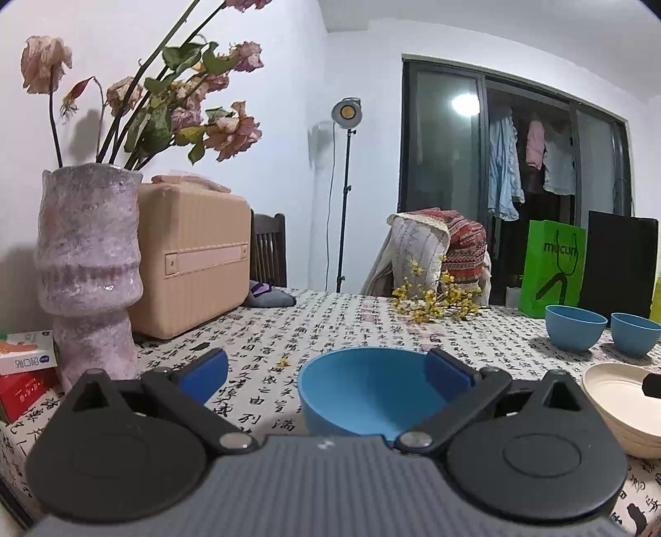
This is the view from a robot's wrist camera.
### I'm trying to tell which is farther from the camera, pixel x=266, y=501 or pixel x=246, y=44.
pixel x=246, y=44

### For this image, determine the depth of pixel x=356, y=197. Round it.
7 ft

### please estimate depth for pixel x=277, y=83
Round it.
4 ft

